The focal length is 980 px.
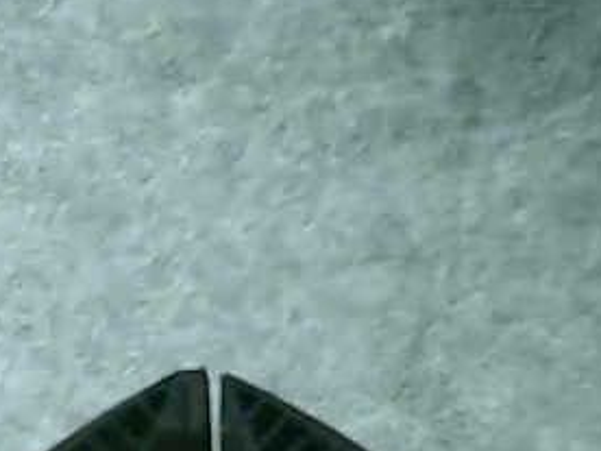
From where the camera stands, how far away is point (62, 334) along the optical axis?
0.228m

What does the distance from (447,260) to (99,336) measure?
8.2cm

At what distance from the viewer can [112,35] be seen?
212 millimetres

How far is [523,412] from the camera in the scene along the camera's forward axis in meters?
0.219

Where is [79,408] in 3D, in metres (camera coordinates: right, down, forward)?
(-0.053, 0.044, 0.232)

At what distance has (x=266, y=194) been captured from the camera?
0.708 feet

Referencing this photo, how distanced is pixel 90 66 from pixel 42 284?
0.170 ft

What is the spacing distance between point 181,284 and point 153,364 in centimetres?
2.1

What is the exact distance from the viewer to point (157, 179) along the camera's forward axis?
0.714 feet

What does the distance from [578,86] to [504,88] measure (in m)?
0.015

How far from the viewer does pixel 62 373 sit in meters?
0.230

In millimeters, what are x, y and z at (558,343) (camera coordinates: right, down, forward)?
(56, 26, 215)

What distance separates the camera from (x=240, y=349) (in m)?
0.224

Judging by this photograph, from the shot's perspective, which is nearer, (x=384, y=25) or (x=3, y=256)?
(x=384, y=25)

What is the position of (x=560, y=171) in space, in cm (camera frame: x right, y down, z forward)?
(5.4, -1.1, 20.8)

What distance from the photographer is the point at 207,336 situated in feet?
0.737

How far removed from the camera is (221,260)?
220mm

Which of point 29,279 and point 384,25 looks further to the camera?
point 29,279

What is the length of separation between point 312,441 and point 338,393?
10.8 cm
